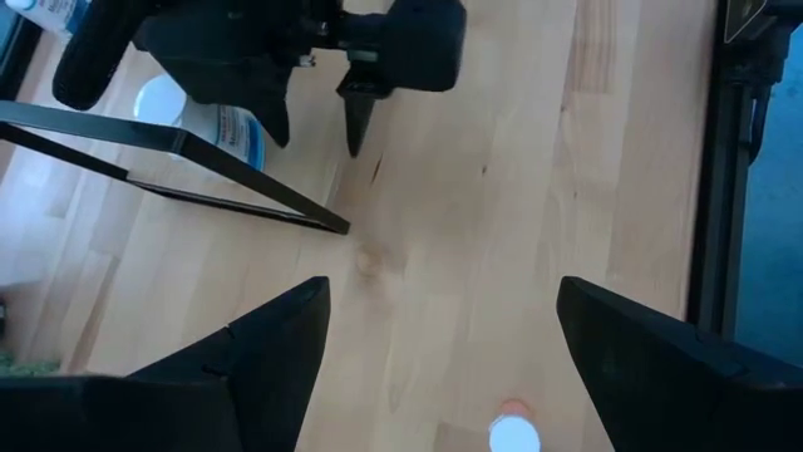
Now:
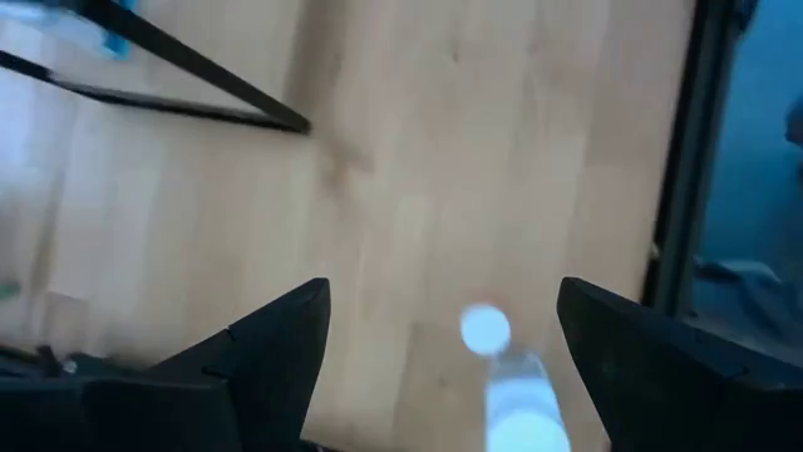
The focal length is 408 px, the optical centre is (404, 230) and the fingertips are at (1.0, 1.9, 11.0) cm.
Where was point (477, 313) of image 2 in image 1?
[506, 422]
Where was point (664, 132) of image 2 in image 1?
[684, 247]
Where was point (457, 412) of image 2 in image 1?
out of view
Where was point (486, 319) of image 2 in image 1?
[514, 429]
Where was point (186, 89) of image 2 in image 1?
[240, 193]
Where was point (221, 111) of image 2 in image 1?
[268, 211]
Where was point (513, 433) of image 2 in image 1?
out of view
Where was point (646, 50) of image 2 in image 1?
[662, 172]
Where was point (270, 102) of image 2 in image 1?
[316, 209]
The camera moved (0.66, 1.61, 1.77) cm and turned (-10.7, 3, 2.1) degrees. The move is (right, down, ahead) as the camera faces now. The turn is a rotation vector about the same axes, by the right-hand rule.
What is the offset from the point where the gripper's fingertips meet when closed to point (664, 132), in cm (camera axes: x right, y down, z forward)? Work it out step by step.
In image 1: (684, 247)
Lens distortion: small
Without the rotation = (684, 247) rotated by (10.7, -3, -2.1) degrees = (656, 161)
Parallax in y = 161 − 132 = 29 px
Pixels from centre = 161 − 230 = -69 px
Depth = (focal length × move down − pixels from centre × move ahead) ÷ parallax = (408 × 1.61 − (-69) × 1.77) ÷ 29 = (656.88 − (-122.13)) ÷ 29 = 779.01 ÷ 29 = 26.9 cm
Right of the camera ≈ 17.3 cm
Down from the camera ≈ -6.5 cm
From the fingertips = (right, down, depth) − fingertips = (17.3, -6.5, 26.9) − (1.0, 1.9, 11.0) = (16.3, -8.4, 15.9) cm
Between the fingers? no
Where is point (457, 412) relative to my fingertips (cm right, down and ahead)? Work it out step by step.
In image 1: out of view, so can't triangulate
Depth by eye ≈ 28.3 cm
Right of the camera = (x − centre x) × depth ÷ focal length = (457 − 404) × 28.3 ÷ 408 = 3.7 cm
Down from the camera = (y − centre y) × depth ÷ focal length = (412 − 230) × 28.3 ÷ 408 = 12.6 cm
From the fingertips = (right, down, depth) − fingertips = (3.7, 12.6, 28.3) − (1.0, 1.9, 11.0) = (2.7, 10.7, 17.3) cm
Between the fingers? no
